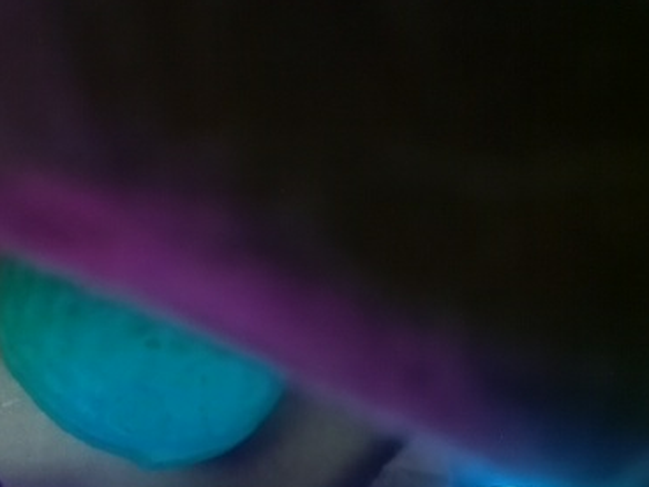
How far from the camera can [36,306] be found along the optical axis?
0.220ft

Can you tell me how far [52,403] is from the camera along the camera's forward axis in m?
0.068

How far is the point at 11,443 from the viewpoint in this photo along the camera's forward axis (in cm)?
8.2

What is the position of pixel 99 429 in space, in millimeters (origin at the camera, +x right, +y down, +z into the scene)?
(-28, 23, 69)

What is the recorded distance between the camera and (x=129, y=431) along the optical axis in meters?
0.069

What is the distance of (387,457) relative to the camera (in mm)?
89

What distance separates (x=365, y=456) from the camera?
0.089m

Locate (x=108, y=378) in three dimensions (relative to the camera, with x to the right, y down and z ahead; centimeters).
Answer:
(-2.6, 1.6, 6.7)

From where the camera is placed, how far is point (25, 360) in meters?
0.067

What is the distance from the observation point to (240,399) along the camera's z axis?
7.1 cm

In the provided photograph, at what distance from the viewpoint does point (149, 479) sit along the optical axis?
8.4cm

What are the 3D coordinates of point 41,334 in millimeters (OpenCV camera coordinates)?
(-35, 11, 67)
